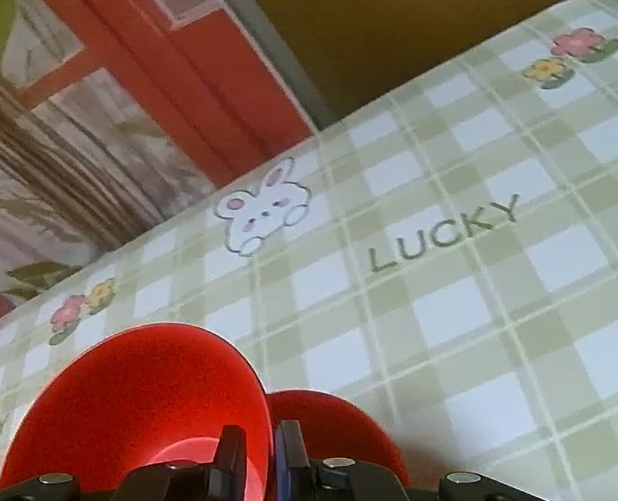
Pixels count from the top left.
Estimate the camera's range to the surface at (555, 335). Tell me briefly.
The distance between the lens and the surface at (555, 335) is 10.0 in.
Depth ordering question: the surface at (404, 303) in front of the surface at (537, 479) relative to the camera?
No
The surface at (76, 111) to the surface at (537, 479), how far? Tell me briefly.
The straight-line distance between the surface at (76, 111) and the surface at (537, 479) is 17.2 in.
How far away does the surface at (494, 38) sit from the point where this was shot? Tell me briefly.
The surface at (494, 38) sits 17.6 in from the camera.
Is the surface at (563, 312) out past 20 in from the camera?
No
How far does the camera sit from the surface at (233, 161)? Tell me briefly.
In camera coordinates, the surface at (233, 161) has a depth of 20.4 in.
